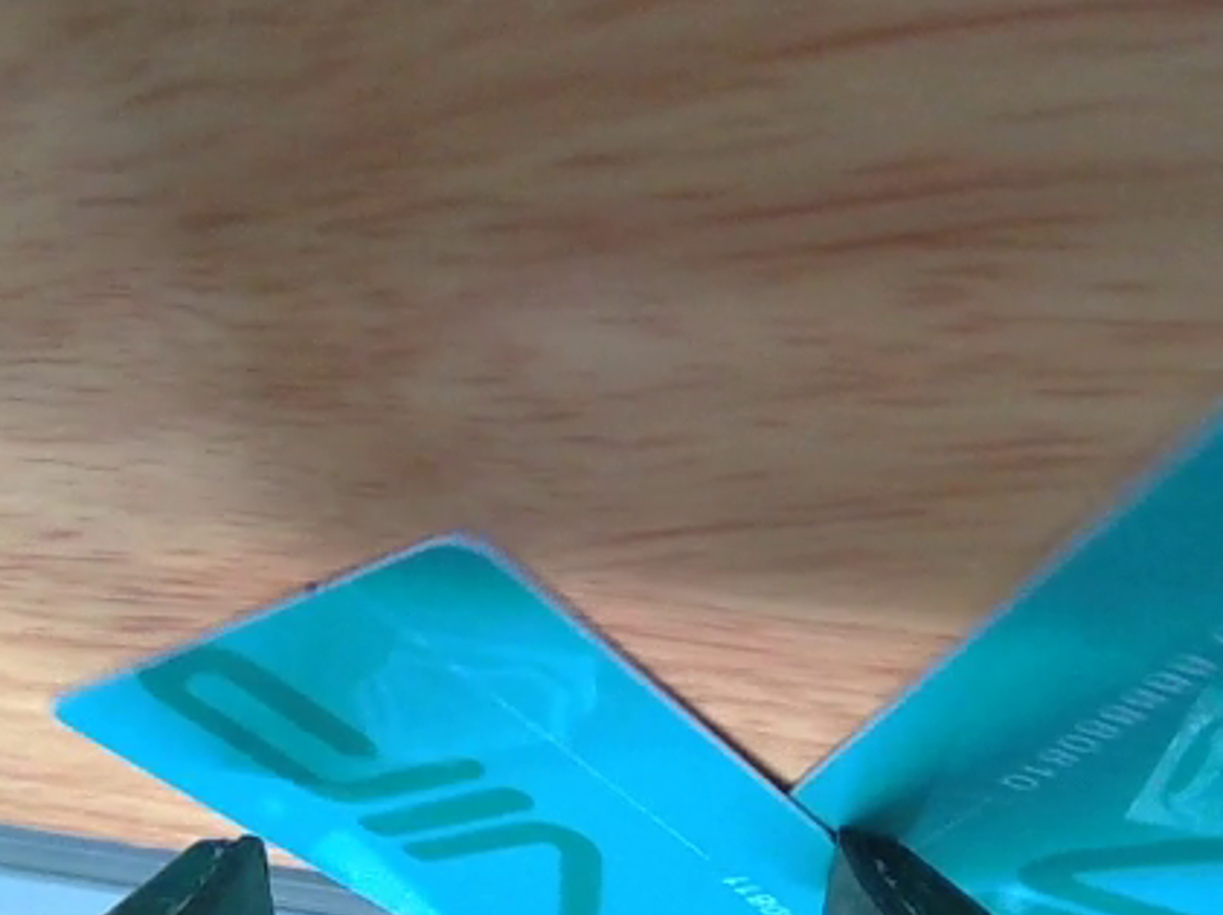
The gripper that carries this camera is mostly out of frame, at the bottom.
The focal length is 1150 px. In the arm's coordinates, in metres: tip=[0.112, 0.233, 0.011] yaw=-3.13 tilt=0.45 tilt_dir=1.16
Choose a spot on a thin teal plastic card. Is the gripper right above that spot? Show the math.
Thin teal plastic card: pixel (416, 724)
Going straight down, the gripper lands at: (565, 813)
Gap right in the image ≈ -0.013 m
Gap up in the image ≈ 0.012 m
Image right, in the arm's axes = (cos(yaw), sin(yaw)) = (cos(-3.13), sin(-3.13)) = (-1.000, -0.012)
Image up, in the arm's axes = (-sin(yaw), cos(yaw)) = (0.012, -1.000)
Move = gap right × image right + gap up × image up = -0.013 × (-1.000, -0.012) + 0.012 × (0.012, -1.000) = (0.013, -0.012) m
Target = tip + move = (0.112, 0.233) + (0.013, -0.012) = (0.125, 0.221) m
Distance to move = √(0.013² + (-0.012)²) = 0.018 m
Lined up (within 0.02 m)? 0.018 < 0.02, so yes
